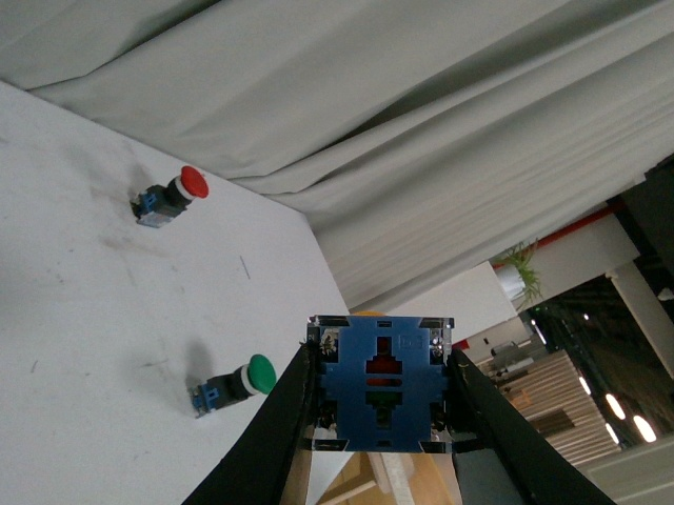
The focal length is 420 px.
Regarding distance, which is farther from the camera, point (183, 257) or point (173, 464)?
point (183, 257)

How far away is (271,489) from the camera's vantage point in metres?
0.060

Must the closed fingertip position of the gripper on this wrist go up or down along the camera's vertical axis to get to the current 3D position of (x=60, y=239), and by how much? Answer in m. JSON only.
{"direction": "up", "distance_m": 0.038}

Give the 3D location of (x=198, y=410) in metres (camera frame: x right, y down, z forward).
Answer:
(-0.132, 0.144, 0.397)

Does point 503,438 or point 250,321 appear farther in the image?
point 250,321

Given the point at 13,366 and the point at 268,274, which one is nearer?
the point at 13,366

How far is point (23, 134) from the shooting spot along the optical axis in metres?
0.361

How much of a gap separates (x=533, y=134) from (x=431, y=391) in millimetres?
932

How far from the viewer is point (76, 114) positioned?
43.4 cm

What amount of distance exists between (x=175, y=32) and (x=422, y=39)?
30.0cm

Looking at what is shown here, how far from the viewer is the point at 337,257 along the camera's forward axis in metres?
1.106

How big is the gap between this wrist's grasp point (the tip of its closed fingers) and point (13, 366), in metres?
0.277

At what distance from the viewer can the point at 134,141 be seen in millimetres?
511

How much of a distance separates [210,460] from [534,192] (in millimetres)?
1183

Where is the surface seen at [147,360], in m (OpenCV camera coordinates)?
(-0.168, 0.090, 0.371)

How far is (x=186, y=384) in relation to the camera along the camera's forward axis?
15.74 inches

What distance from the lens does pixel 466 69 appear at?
63.0 centimetres

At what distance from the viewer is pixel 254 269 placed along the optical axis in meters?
0.656

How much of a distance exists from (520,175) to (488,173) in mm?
180

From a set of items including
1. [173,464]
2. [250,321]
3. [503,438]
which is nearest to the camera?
[503,438]

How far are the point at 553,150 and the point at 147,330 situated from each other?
0.984 meters

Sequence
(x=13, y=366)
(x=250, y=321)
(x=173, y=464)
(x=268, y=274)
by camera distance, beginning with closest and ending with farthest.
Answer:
1. (x=13, y=366)
2. (x=173, y=464)
3. (x=250, y=321)
4. (x=268, y=274)

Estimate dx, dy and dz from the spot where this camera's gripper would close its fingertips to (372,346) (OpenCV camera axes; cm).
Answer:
(-0.1, -0.2, -1.0)

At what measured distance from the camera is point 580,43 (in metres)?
0.619

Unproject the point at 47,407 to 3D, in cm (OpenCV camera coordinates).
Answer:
(-19.1, 9.8, 27.5)

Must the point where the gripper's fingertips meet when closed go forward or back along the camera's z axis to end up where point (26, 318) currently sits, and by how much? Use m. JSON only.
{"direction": "forward", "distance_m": 0.188}

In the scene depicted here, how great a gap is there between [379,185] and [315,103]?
1.340 feet
